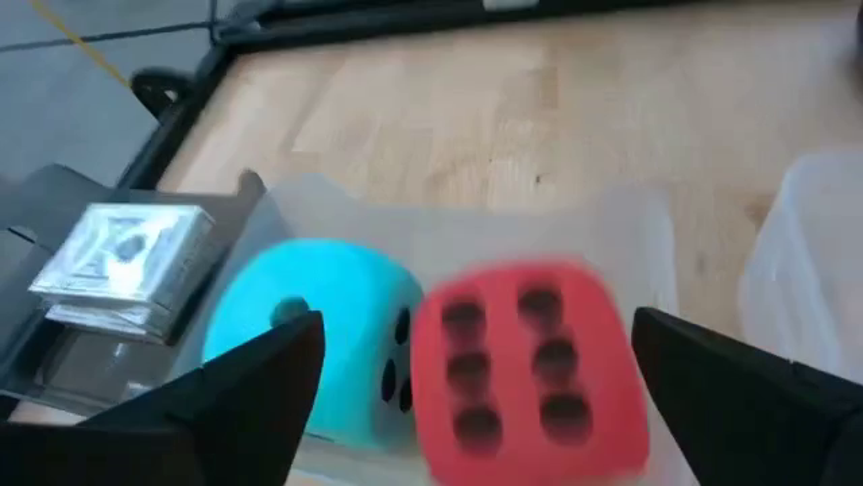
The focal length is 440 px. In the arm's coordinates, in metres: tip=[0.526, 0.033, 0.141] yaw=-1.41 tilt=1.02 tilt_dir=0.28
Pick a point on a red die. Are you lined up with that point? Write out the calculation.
Red die: at (531, 416)
Spot straight below the gripper: (493, 392)
Offset right in the image: about 0.012 m
Offset up in the image: about -0.008 m
Image right, in the arm's axes = (cos(yaw), sin(yaw)) = (cos(-1.41), sin(-1.41)) = (0.160, -0.987)
Image up, in the arm's axes = (-sin(yaw), cos(yaw)) = (0.987, 0.160)
Move = offset right * image right + offset up * image up = 0.012 * (0.160, -0.987) + (-0.008) * (0.987, 0.160) = (-0.006, -0.013) m
New position = tip + move = (0.526, 0.033) + (-0.006, -0.013) = (0.520, 0.020) m
Distance to move = sqrt((-0.006)^2 + (-0.013)^2) = 0.014 m
Lined up (within 0.02 m)? 0.014 < 0.02, so yes
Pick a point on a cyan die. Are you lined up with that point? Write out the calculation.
Cyan die: at (352, 284)
Spot straight below the gripper: (493, 392)
Offset right in the image: about -0.053 m
Offset up in the image: about 0.047 m
Image right, in the arm's axes = (cos(yaw), sin(yaw)) = (cos(-1.41), sin(-1.41)) = (0.160, -0.987)
Image up, in the arm's axes = (-sin(yaw), cos(yaw)) = (0.987, 0.160)
Move = offset right * image right + offset up * image up = -0.053 * (0.160, -0.987) + 0.047 * (0.987, 0.160) = (0.038, 0.060) m
New position = tip + move = (0.526, 0.033) + (0.038, 0.060) = (0.564, 0.093) m
Distance to move = sqrt(0.038^2 + 0.060^2) = 0.071 m
Lined up (within 0.02 m)? 0.071 >= 0.02, so no
